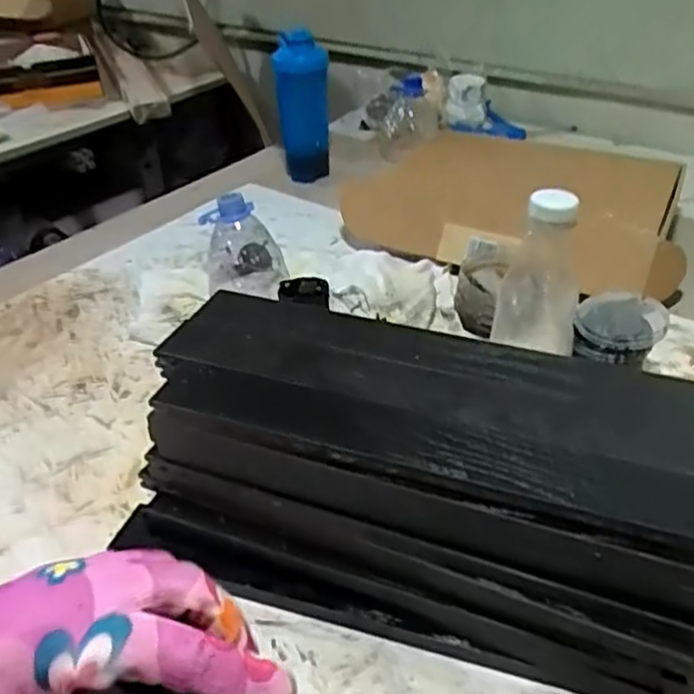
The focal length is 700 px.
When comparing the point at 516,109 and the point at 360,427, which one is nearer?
the point at 360,427

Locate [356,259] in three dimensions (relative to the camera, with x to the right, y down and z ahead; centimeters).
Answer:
(1.3, -11.9, 96.1)

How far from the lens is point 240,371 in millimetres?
519

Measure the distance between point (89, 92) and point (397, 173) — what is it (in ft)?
3.83

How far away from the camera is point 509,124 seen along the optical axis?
137.2 cm

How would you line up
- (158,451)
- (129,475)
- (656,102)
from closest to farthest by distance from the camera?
(158,451) < (129,475) < (656,102)

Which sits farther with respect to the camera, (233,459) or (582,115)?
(582,115)

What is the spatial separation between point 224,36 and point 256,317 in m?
1.37

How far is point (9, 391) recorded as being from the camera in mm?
757

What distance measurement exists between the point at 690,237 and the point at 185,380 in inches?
33.97

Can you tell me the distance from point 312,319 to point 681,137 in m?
0.98

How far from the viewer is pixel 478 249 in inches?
34.77

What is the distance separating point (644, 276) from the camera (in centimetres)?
82.2

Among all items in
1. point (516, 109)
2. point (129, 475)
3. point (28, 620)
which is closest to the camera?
point (28, 620)

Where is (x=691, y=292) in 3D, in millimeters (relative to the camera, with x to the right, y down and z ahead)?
(523, -83, 1070)

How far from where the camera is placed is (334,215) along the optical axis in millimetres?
1024

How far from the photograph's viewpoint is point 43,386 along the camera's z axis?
0.77 m

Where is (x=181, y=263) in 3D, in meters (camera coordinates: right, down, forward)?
(-0.232, -0.117, 0.990)

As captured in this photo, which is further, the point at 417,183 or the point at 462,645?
the point at 417,183

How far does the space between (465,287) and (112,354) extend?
0.42 meters

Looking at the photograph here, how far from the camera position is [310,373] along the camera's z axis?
510 mm

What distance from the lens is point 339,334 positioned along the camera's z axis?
548 millimetres

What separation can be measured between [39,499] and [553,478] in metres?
0.47
